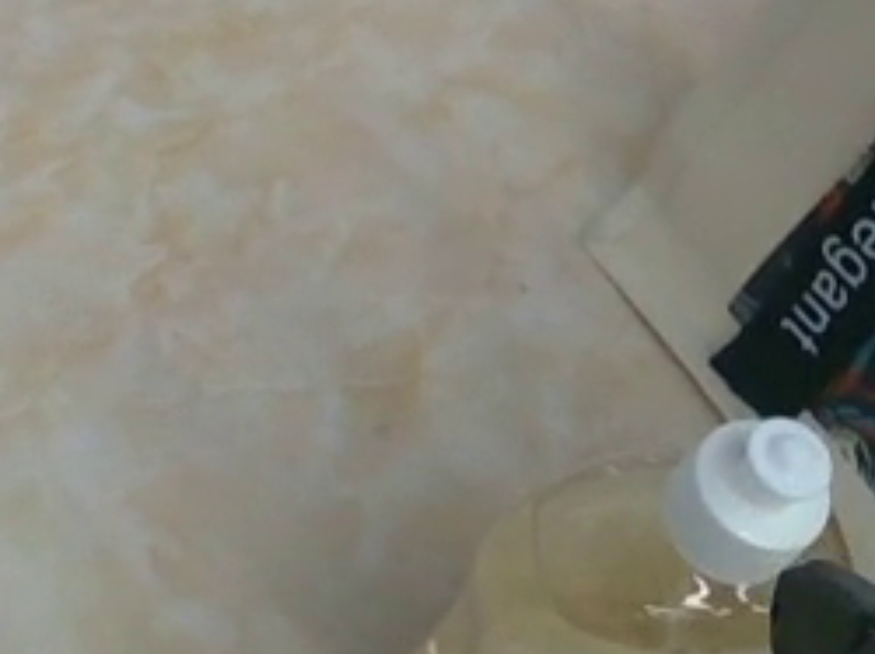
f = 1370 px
Give me the depth of the white cap seen at (750, 491).
A: 94.1 centimeters
B: 27.3 centimeters
C: 174.9 centimeters
D: 50.7 centimeters
-> B: 27.3 centimeters
Before the grasp: does the white cap seen at (750, 491) fit within a 2 centimeters grip aperture?
A: Yes
B: No
-> B: No
